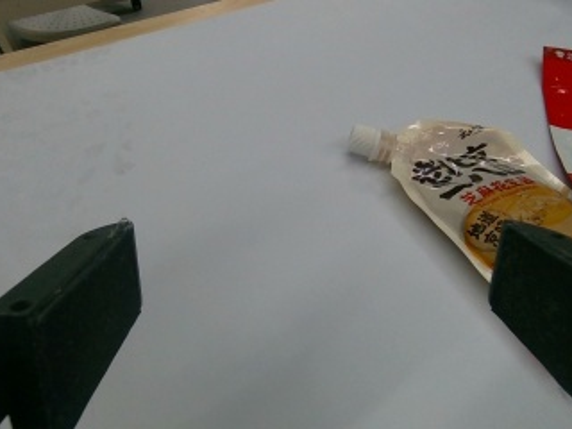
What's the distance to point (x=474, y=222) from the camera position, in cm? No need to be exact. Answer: Point (x=474, y=222) sits about 20 centimeters away.
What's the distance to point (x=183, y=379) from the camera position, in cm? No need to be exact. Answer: Point (x=183, y=379) sits about 15 centimeters away.
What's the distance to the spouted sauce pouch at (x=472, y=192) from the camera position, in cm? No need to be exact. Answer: The spouted sauce pouch at (x=472, y=192) sits about 21 centimeters away.
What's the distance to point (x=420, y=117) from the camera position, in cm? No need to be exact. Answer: Point (x=420, y=117) sits about 28 centimeters away.
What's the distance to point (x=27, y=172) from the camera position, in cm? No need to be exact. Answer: Point (x=27, y=172) sits about 24 centimeters away.
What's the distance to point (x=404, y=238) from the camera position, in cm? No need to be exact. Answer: Point (x=404, y=238) sits about 20 centimeters away.
